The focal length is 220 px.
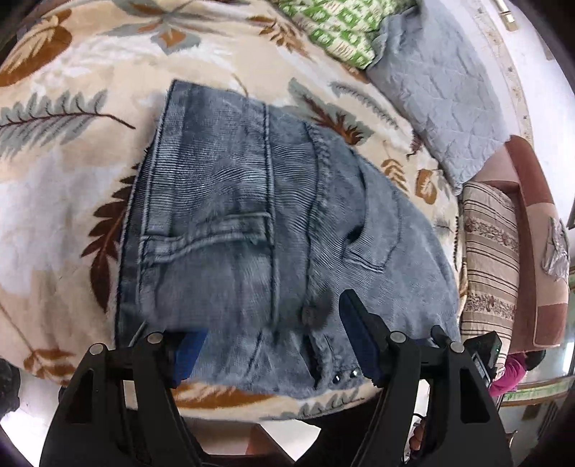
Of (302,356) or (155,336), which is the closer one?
(155,336)

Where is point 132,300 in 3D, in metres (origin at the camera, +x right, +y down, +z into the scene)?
(-0.083, 0.037, 0.104)

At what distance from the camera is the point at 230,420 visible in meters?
0.141

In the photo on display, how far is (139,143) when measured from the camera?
126mm

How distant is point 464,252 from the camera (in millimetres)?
545

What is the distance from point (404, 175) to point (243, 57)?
1.115 feet

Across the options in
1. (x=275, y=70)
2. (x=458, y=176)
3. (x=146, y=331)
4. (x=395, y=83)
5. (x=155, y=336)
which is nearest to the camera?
(x=155, y=336)

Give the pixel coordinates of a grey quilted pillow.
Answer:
(442,89)

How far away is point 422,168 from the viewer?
1.445 ft

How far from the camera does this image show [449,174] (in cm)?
55.5

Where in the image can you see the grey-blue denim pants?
(259, 230)

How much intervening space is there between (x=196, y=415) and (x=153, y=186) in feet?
0.556

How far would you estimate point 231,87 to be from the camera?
0.589 ft

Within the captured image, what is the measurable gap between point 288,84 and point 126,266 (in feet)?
0.845

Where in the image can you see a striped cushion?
[492,259]

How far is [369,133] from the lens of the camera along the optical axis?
1.028ft

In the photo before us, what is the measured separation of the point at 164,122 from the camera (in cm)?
10.7

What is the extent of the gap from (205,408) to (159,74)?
0.933 feet

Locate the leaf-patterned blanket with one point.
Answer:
(64, 172)

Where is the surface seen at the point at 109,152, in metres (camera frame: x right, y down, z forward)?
(-0.114, -0.057, 0.112)

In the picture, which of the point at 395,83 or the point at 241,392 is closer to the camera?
the point at 241,392

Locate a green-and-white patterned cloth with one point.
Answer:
(341, 28)
